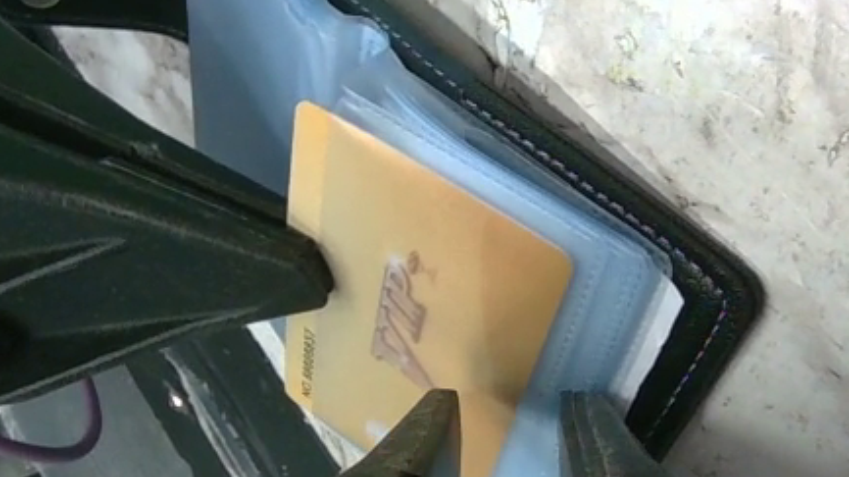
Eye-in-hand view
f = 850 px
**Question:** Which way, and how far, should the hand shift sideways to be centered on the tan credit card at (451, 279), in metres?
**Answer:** left: 0.011

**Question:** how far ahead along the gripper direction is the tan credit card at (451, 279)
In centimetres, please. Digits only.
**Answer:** 1.6

